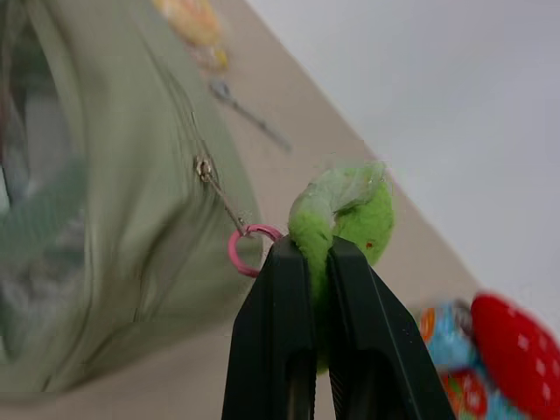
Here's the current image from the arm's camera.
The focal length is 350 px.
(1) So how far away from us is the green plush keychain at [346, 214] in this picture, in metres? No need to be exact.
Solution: Roughly 0.11 metres from the viewpoint.
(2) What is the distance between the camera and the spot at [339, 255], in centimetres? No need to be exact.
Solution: 8 centimetres, roughly.
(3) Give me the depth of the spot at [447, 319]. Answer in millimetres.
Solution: Approximately 323 millimetres.
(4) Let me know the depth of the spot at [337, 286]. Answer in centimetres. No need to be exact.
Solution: That's 7 centimetres.
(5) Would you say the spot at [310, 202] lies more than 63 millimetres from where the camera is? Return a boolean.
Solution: true
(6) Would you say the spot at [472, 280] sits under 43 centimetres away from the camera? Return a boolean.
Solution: false
